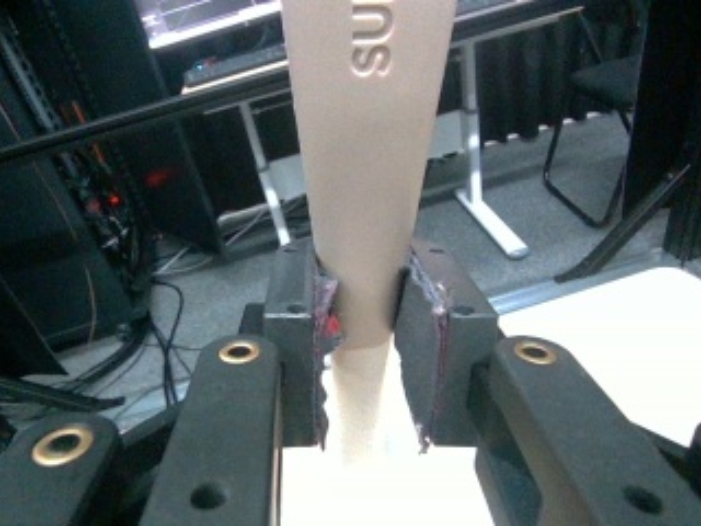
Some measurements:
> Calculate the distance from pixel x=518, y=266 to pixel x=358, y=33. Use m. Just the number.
1.48
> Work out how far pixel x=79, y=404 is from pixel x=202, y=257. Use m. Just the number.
0.75
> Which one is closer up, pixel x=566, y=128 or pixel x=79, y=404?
pixel x=79, y=404
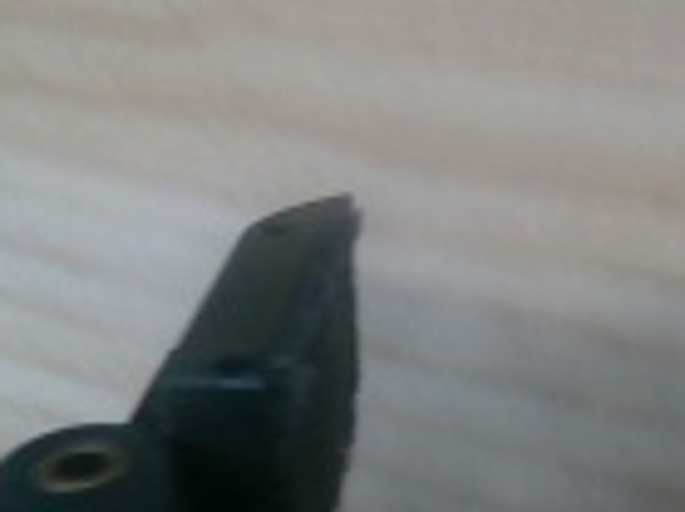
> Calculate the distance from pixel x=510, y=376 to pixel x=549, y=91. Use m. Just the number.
0.05
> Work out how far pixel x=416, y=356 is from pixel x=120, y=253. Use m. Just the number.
0.04
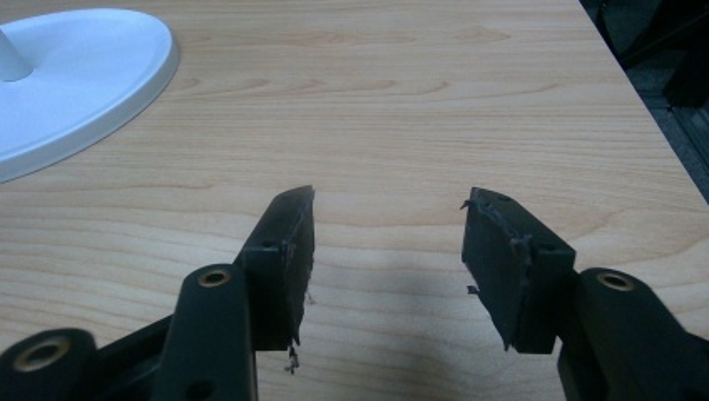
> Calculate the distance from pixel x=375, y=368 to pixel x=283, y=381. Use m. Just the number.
0.03
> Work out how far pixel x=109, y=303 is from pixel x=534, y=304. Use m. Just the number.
0.15
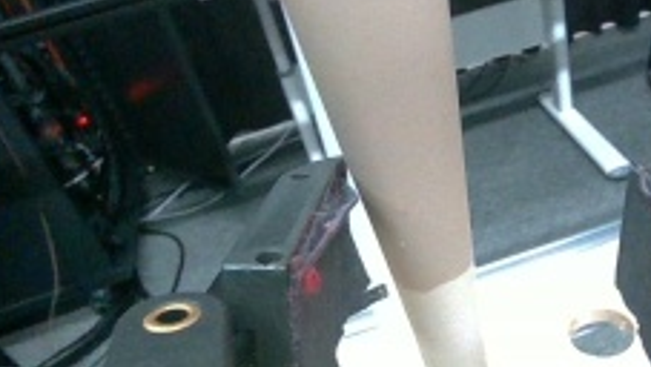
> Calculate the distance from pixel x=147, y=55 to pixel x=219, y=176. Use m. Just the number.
0.36
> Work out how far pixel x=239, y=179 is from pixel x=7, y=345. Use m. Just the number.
0.67
